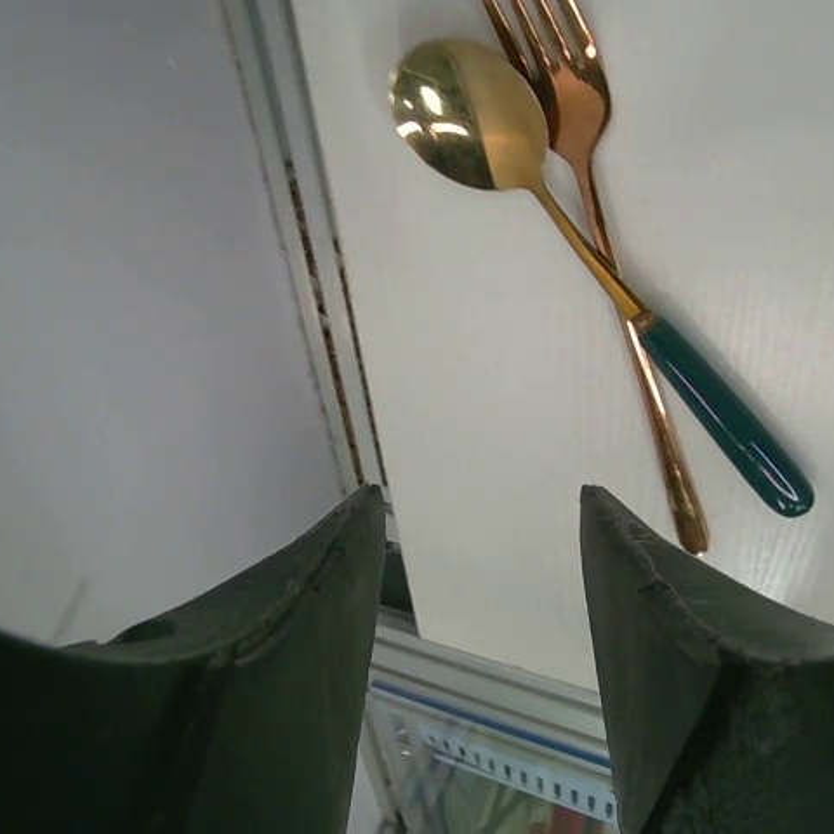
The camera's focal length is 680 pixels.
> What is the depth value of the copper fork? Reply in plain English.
Looking through the camera, the copper fork is about 18.1 cm away.
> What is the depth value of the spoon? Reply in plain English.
Looking through the camera, the spoon is about 17.8 cm away.
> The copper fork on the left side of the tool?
no
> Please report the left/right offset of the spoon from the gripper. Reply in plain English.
The sideways correction needed to align the end effector with the spoon is 0.3 cm left.
